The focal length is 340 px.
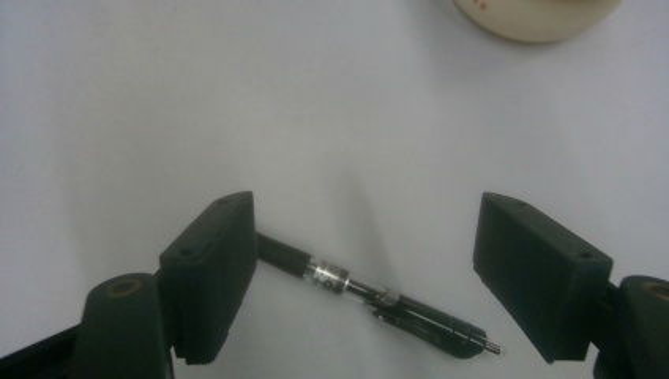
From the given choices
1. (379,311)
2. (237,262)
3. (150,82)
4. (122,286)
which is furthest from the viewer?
(150,82)

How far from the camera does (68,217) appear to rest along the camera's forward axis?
0.16 m

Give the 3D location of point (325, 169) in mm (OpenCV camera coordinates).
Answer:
(-4, -10, 171)

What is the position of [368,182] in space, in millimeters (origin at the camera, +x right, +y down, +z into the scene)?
(17, -4, 172)

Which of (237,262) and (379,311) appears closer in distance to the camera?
(237,262)

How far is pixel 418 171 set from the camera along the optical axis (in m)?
0.17

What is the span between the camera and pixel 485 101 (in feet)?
0.60

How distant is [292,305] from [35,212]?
0.418ft

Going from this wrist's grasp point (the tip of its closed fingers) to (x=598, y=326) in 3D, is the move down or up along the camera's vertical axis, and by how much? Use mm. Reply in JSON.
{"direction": "down", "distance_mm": 20}

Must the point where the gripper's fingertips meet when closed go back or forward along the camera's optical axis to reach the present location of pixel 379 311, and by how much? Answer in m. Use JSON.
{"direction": "forward", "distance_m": 0.041}

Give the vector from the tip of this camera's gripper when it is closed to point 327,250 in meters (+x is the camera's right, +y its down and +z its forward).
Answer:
(-0.012, 0.022, 0.052)

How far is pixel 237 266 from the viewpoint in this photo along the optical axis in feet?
0.28

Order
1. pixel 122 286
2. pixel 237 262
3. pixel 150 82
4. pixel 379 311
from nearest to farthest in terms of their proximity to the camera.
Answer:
pixel 122 286 < pixel 237 262 < pixel 379 311 < pixel 150 82

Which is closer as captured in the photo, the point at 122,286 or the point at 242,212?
the point at 122,286

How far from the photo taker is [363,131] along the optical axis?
176 millimetres

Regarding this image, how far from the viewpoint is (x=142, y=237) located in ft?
0.52

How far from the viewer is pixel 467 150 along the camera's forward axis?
178 mm

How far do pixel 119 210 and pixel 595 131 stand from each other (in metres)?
0.25

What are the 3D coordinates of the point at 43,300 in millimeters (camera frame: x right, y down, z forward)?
(-130, 50, 152)

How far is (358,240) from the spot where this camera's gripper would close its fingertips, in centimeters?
5.7

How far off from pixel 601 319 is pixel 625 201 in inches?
5.97

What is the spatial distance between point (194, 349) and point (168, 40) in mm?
167

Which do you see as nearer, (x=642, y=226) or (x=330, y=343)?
(x=330, y=343)

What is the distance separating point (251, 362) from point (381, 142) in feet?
0.40

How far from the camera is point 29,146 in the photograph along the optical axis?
16.4cm

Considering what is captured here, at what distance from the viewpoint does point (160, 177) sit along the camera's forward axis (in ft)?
0.54

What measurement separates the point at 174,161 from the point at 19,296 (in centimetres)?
8.8
